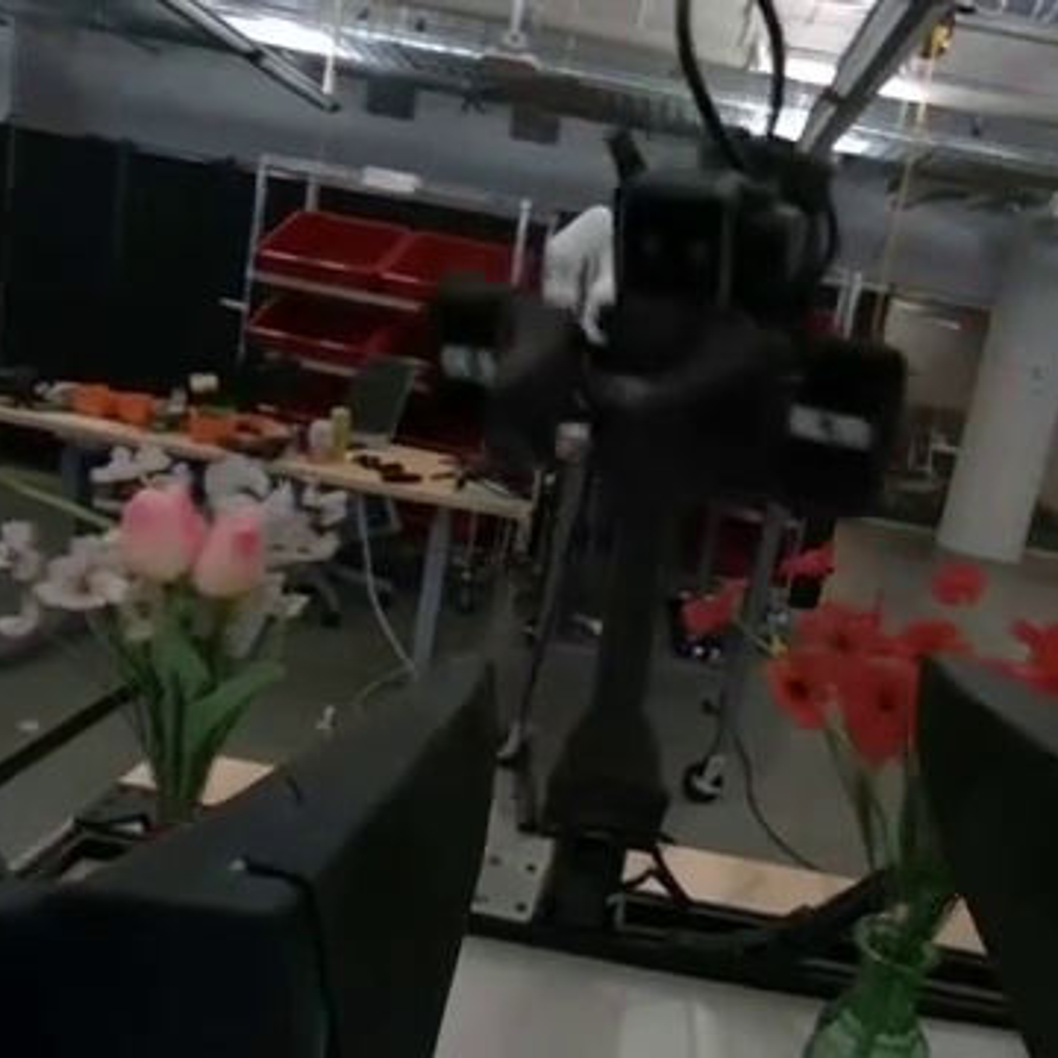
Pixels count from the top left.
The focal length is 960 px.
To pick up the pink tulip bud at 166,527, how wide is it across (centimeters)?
I'd put it at 4cm.
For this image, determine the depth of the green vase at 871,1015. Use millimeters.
540mm from the camera.
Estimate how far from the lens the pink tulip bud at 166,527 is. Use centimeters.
The depth is 44cm.
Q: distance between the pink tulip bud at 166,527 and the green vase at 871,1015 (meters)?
Somewhere around 0.46m.
